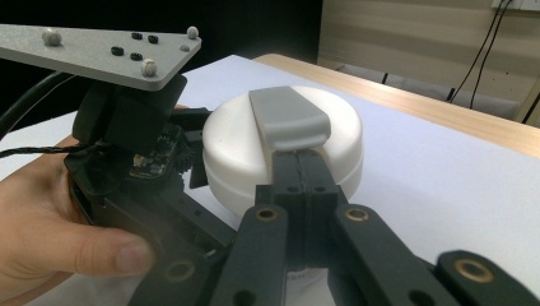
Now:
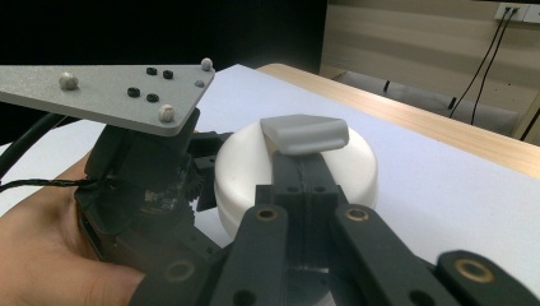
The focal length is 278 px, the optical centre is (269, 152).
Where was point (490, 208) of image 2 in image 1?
[485, 185]
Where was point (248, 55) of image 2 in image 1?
[244, 46]
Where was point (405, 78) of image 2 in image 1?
[403, 69]
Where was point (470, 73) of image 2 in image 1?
[468, 63]
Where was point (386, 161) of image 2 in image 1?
[382, 143]
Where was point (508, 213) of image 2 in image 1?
[502, 189]
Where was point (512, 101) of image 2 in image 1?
[510, 90]
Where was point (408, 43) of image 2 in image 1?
[405, 35]
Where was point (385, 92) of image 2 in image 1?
[383, 82]
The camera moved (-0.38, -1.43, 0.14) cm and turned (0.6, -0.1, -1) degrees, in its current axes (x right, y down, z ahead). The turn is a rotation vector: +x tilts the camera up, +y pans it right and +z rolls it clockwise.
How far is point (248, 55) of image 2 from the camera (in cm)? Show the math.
Match in image 1: (244, 46)
Lens distortion: small
Corrected for the turn = (244, 46) rotated by (-0.6, 0.1, 1) degrees = (246, 49)
Disparity in y = 49 - 55 = -6 px, too small to triangulate
Depth by eye ≈ 96.7 cm
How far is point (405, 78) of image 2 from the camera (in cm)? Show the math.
Match in image 1: (403, 69)
Lens distortion: small
Corrected for the turn = (403, 69) rotated by (-0.6, 0.1, 1) degrees = (405, 74)
Disparity in y = 74 - 78 = -4 px, too small to triangulate
Depth by eye ≈ 137.0 cm
